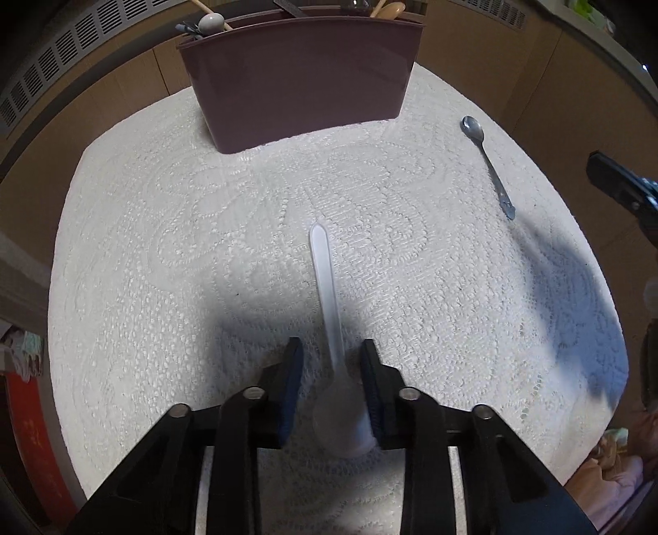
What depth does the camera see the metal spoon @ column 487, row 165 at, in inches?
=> The depth is 7.4 in.
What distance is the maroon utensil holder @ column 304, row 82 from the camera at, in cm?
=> That's 14.3 cm.
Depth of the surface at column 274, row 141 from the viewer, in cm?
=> About 18.4 cm from the camera.
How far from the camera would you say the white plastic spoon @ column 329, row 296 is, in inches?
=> 5.4 in.
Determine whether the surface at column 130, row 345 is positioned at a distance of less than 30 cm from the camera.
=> Yes.
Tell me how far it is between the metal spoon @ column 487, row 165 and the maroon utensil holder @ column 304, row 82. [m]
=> It's about 0.177 m.
